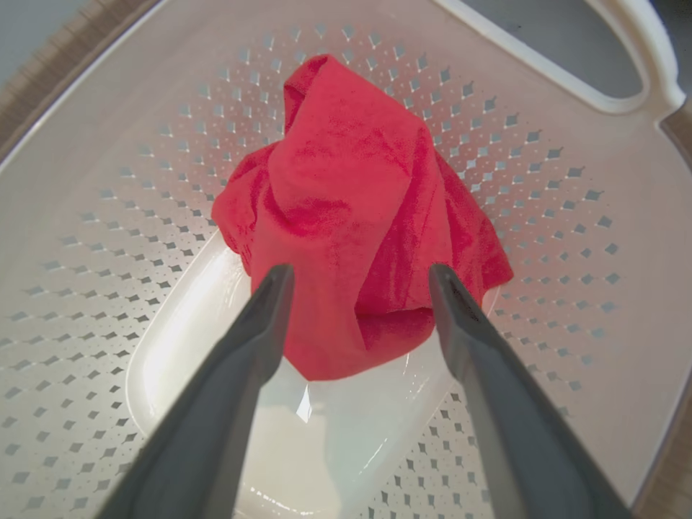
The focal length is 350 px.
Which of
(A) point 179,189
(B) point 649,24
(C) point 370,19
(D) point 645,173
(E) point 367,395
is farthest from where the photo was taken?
(E) point 367,395

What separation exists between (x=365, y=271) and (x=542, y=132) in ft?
0.322

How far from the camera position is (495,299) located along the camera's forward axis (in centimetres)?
22.1

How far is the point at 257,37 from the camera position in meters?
0.157

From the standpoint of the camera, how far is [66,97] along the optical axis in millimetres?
126

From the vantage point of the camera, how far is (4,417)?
16.5 cm

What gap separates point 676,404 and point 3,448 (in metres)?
0.262

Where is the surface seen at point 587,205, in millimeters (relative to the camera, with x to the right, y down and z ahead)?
(108, -24, 148)

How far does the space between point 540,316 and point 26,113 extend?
0.231m

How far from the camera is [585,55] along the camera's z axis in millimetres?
266

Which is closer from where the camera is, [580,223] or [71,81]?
[71,81]

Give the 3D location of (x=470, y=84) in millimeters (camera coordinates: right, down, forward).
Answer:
(56, -79, 151)

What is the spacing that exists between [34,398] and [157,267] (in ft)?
0.287

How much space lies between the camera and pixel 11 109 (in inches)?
4.60

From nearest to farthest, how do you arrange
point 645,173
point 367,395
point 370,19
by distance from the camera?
point 645,173, point 370,19, point 367,395

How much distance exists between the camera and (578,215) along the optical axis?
6.09 inches

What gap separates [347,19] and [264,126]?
0.078m

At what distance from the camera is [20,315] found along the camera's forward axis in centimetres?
16.2

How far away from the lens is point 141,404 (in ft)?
0.777

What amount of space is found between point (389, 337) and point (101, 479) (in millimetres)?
171

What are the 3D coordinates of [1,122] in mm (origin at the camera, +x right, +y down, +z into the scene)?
(-112, -45, 116)

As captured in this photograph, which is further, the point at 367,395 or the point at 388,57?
the point at 367,395

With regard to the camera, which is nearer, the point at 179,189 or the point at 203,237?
the point at 179,189
